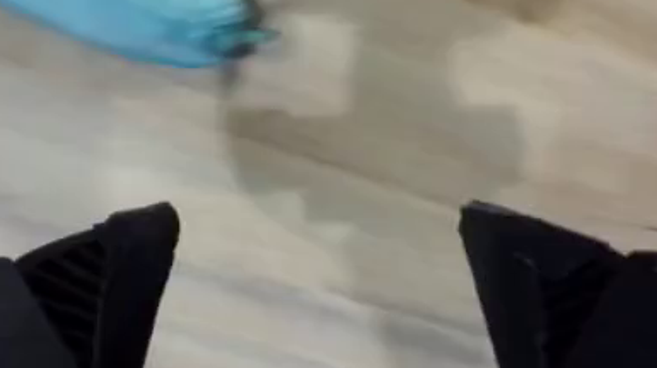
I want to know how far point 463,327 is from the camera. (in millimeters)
469mm
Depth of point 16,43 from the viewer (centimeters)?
40.3cm
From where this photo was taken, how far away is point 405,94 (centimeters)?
42.4cm
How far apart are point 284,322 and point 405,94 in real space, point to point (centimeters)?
18.8cm
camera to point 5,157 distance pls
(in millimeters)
421mm
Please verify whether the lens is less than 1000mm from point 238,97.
yes
